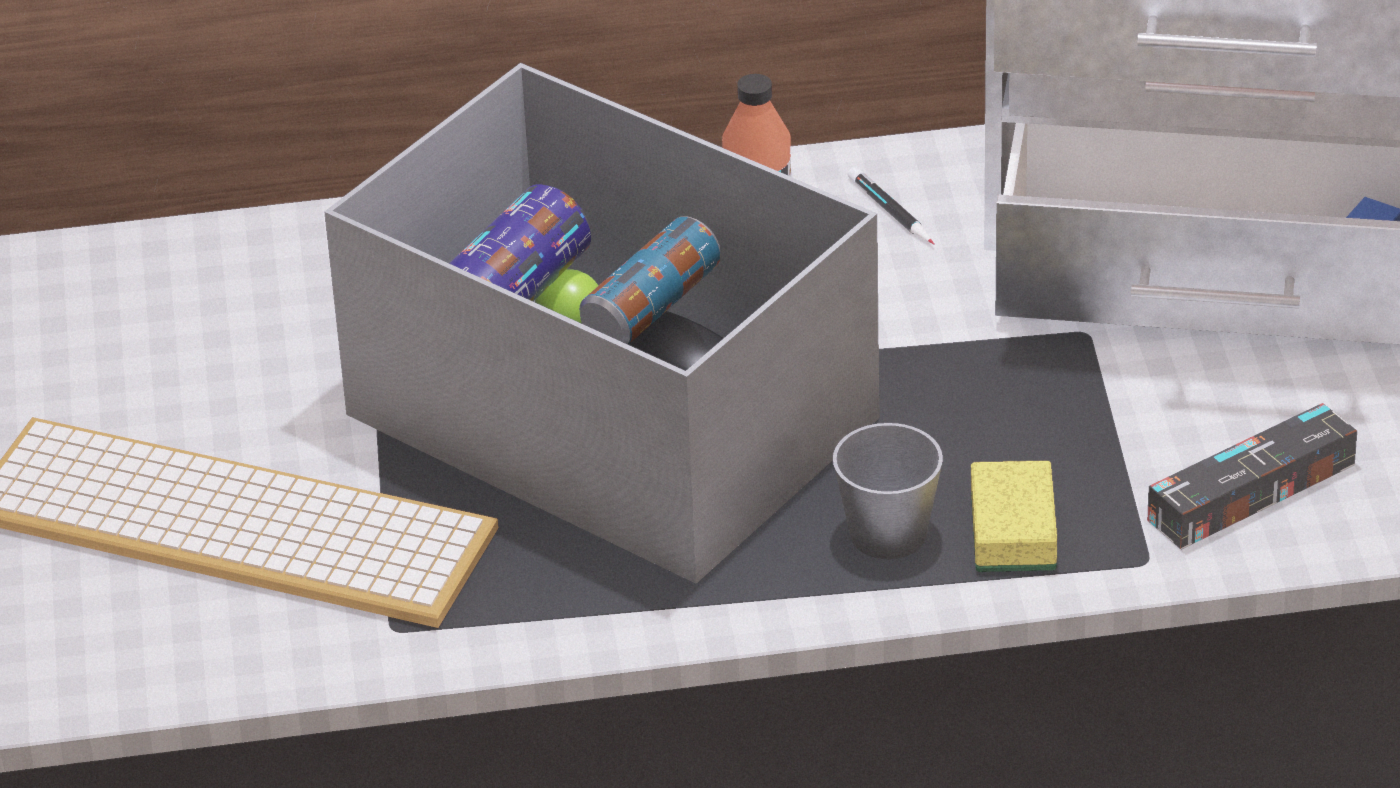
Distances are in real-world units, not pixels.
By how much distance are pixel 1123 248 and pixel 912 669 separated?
31.72 inches

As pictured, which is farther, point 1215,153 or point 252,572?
point 1215,153

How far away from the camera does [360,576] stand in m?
3.64

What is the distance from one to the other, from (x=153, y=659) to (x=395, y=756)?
0.85m

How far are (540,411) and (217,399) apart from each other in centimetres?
35.2

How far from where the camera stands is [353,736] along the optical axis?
14.590ft

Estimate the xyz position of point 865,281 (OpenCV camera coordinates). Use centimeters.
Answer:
(13.8, -9.4, 369.2)

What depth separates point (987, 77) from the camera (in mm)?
3863

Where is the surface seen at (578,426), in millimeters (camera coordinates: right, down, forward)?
(-100, 27, 3632)

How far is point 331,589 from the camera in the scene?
11.928 ft

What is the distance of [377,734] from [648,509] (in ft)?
2.94

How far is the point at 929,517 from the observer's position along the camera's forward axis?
12.001 ft

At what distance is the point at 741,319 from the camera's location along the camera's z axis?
3841 millimetres

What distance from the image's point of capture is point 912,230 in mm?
3998

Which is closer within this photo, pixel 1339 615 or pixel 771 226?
pixel 771 226

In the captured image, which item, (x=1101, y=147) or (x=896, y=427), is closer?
(x=896, y=427)

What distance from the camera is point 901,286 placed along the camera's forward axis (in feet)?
12.95

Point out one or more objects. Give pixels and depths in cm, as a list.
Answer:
- keyboard (240, 521): 370.1 cm
- can (651, 280): 368.0 cm
